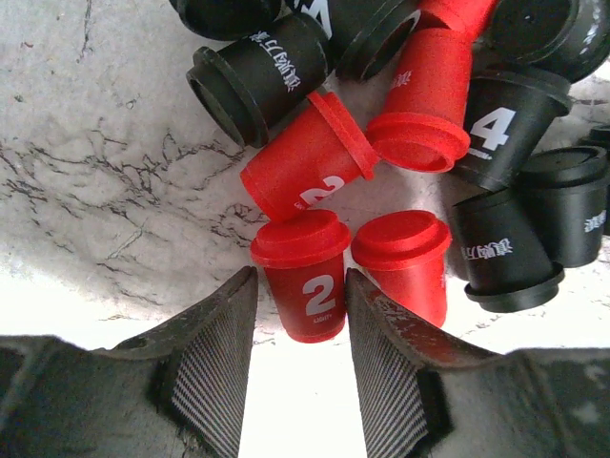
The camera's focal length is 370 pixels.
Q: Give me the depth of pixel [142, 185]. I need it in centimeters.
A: Depth: 14.2 centimeters.
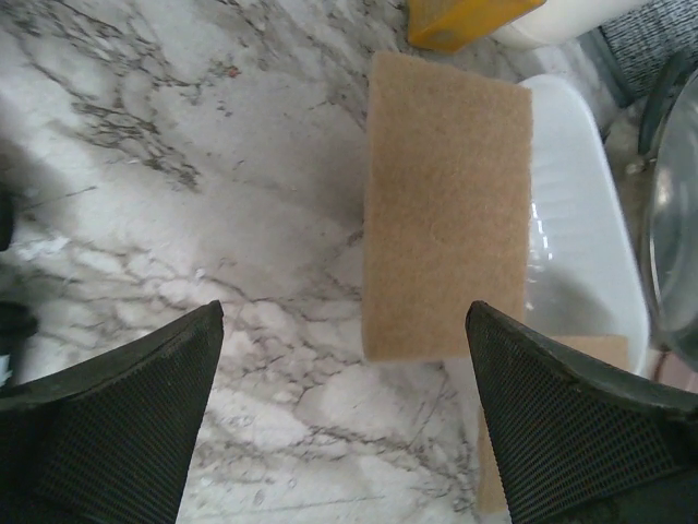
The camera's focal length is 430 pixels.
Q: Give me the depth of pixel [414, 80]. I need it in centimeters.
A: Depth: 20.8 centimeters.
